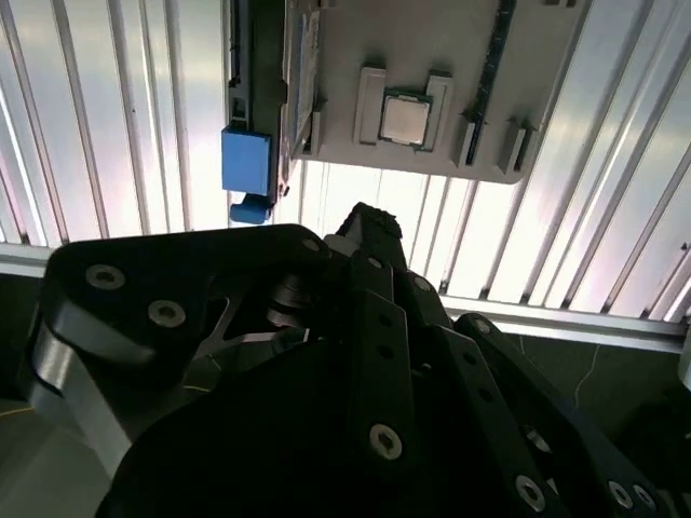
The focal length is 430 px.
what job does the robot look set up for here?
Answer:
Probably handling or inserting a computer chip
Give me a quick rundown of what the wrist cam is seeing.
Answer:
A black multi-jointed robot hand fills the lower part of the view, with visible screws on its links. Beyond it is a ridged metallic surface holding a grey fixture with a square metal-topped chip in it. A blue part sits to the left of the fixture.
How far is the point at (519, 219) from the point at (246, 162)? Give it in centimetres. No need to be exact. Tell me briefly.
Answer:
Roughly 27cm.
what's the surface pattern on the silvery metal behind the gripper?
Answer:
Parallel ridges or grooves
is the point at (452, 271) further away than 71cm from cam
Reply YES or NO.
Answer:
NO
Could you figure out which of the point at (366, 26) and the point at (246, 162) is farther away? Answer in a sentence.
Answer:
The point at (366, 26) sits farther back.
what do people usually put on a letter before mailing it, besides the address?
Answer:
A postage stamp
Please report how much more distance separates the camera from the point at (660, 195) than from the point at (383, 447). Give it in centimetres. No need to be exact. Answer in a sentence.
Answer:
Depth difference is 29cm.
